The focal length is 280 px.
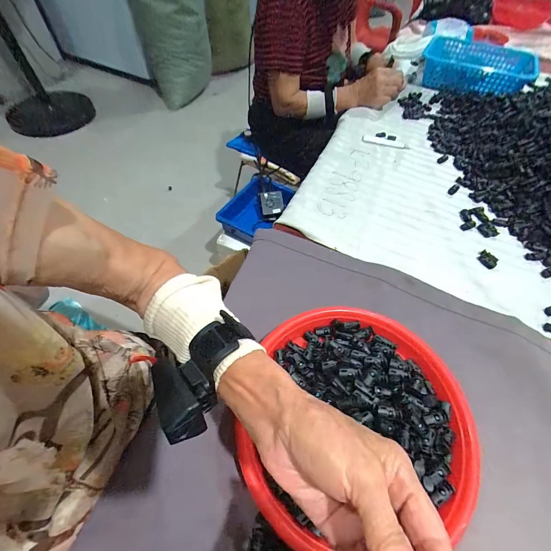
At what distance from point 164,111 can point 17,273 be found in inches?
65.08

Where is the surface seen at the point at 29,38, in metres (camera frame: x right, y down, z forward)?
(-1.315, -1.264, 1.515)

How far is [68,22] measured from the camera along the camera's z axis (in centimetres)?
162.2

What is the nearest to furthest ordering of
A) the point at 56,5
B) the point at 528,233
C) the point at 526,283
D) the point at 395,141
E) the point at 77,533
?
the point at 77,533, the point at 526,283, the point at 528,233, the point at 395,141, the point at 56,5

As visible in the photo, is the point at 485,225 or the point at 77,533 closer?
the point at 77,533

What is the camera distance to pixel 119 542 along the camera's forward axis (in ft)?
0.878

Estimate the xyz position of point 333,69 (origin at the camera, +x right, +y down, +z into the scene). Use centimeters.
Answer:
(17.4, -61.8, 85.4)

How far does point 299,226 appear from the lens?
1.650ft

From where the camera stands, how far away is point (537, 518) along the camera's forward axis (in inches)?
11.62

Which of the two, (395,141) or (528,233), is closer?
(528,233)

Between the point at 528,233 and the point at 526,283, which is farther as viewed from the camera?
the point at 528,233

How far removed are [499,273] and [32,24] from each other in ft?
7.658

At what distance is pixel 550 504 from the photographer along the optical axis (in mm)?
301

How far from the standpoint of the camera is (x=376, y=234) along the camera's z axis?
0.498m

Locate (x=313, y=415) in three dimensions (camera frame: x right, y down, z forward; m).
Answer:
(0.023, 0.086, 0.174)

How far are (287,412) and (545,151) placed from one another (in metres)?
0.749

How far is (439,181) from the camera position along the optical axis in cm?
60.7

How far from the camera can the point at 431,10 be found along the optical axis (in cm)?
125.1

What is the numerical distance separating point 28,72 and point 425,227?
1.908 metres

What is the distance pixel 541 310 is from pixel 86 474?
24.23 inches

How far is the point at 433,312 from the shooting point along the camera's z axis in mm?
402

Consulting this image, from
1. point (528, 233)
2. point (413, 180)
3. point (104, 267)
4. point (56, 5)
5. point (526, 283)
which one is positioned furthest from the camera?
point (56, 5)

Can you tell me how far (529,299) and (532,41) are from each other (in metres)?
1.260
